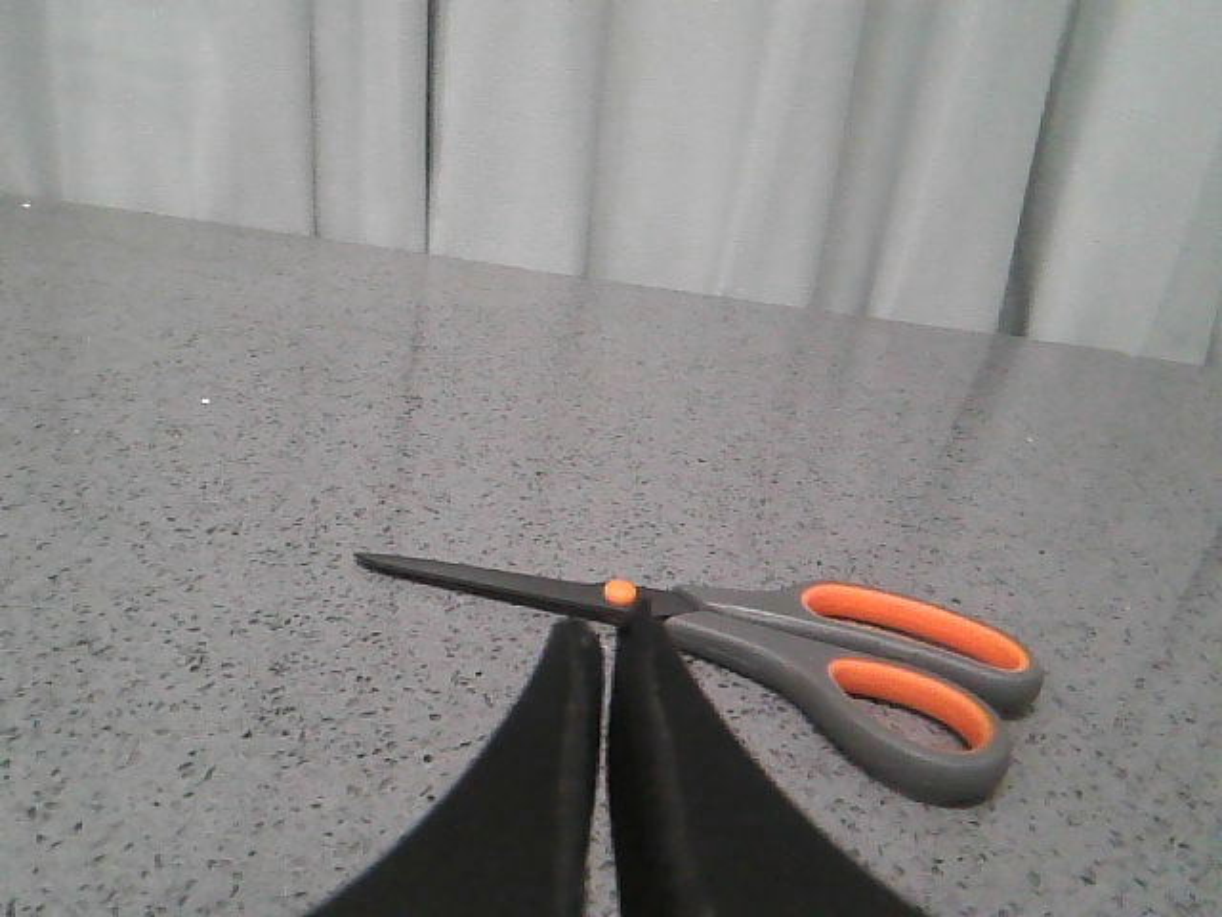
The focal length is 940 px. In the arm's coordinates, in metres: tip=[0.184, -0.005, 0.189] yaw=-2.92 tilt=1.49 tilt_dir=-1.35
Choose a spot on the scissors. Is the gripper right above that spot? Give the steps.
Scissors: at (764, 640)
Spot straight below the gripper: below the image
Offset right in the image ~ 0.057 m
Offset up in the image ~ 0.122 m
Image right, in the arm's axes = (cos(yaw), sin(yaw)) = (cos(-2.92), sin(-2.92)) = (-0.976, -0.220)
Image up, in the arm's axes = (-sin(yaw), cos(yaw)) = (0.220, -0.976)
Move = offset right * image right + offset up * image up = 0.057 * (-0.976, -0.220) + 0.122 * (0.220, -0.976) = (-0.029, -0.132) m
Target = tip + move = (0.184, -0.005) + (-0.029, -0.132) = (0.155, -0.137) m
Length of the move = sqrt((-0.029)**2 + (-0.132)**2) = 0.135 m
Lined up (within 0.02 m)? 0.135 >= 0.02, so no
